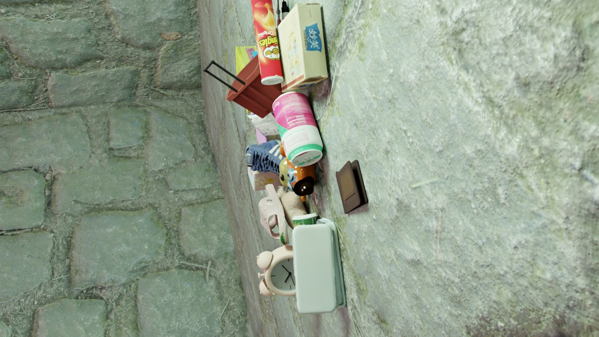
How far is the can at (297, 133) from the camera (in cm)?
100.3
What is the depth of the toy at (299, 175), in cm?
107.4
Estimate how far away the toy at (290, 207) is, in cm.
124.8
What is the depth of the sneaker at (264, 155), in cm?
128.4
